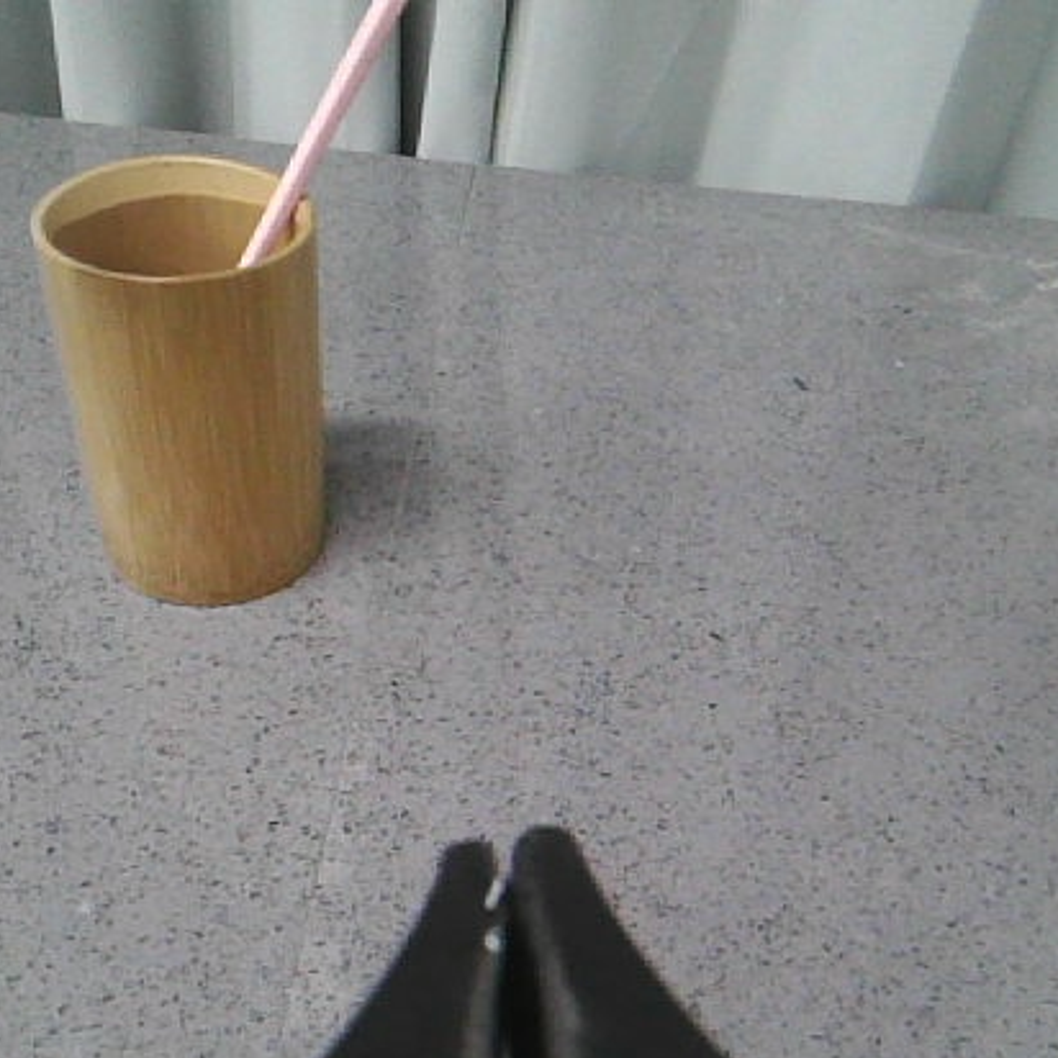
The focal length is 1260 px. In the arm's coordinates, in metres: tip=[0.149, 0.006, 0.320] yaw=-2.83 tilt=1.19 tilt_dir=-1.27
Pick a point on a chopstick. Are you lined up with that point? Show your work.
Chopstick: pixel (324, 124)
Where the gripper would land if lowered straight down: below the picture
Error right in the picture ~ -0.057 m
Error up in the picture ~ 0.313 m
Picture right, in the arm's axes = (cos(yaw), sin(yaw)) = (cos(-2.83), sin(-2.83)) = (-0.952, -0.307)
Picture up, in the arm's axes = (-sin(yaw), cos(yaw)) = (0.307, -0.952)
Move = error right * picture right + error up * picture up = -0.057 * (-0.952, -0.307) + 0.313 * (0.307, -0.952) = (0.150, -0.280) m
Goal = tip + move = (0.149, 0.006) + (0.150, -0.280) = (0.299, -0.274) m
Length of the move = sqrt(0.150**2 + (-0.280)**2) = 0.318 m
Lined up (within 0.02 m)? 0.318 >= 0.02, so no
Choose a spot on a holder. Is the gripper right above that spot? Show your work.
Holder: pixel (199, 386)
Where the gripper would land if lowered straight down: below the picture
Error right in the picture ~ -0.093 m
Error up in the picture ~ 0.252 m
Picture right, in the arm's axes = (cos(yaw), sin(yaw)) = (cos(-2.83), sin(-2.83)) = (-0.952, -0.307)
Picture up, in the arm's axes = (-sin(yaw), cos(yaw)) = (0.307, -0.952)
Move = error right * picture right + error up * picture up = -0.093 * (-0.952, -0.307) + 0.252 * (0.307, -0.952) = (0.166, -0.211) m
Goal = tip + move = (0.149, 0.006) + (0.166, -0.211) = (0.315, -0.205) m
Length of the move = sqrt(0.166**2 + (-0.211)**2) = 0.268 m
Lined up (within 0.02 m)? 0.268 >= 0.02, so no
